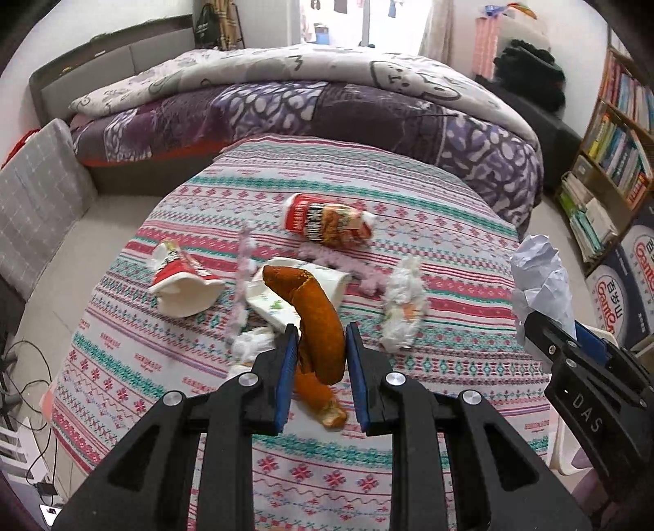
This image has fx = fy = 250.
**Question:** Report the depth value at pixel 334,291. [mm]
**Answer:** Roughly 217 mm from the viewpoint.

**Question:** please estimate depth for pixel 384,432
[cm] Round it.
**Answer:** It's about 6 cm away.

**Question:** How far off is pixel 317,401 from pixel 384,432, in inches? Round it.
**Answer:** That's roughly 5 in.

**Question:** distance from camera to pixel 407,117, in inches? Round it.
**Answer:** 16 in or so.

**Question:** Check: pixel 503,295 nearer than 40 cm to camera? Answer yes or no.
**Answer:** Yes

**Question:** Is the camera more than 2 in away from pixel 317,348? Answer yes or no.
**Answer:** Yes

